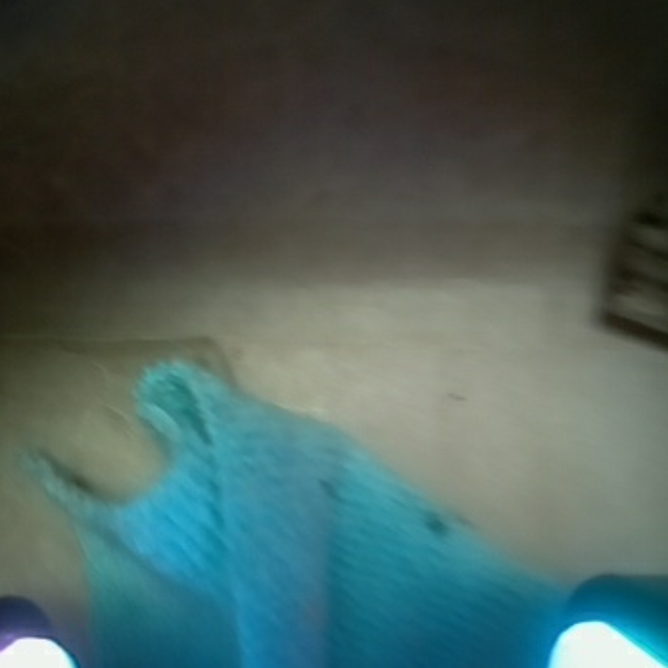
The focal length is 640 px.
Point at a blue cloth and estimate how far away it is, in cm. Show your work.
Position in the image: (298, 619)
Opposite edges: (95, 634), (528, 572)
Size in pixels = sqrt((528 - 95)**2 + (634 - 572)**2) = 437 px
Physical size ~ 7.3 cm
Depth = focal length * physical size / size in pixels = 640 * 7.3 / 437 = 10.7 cm
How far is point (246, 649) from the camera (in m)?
0.10
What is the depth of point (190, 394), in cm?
11.2
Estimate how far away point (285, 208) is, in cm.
10.5
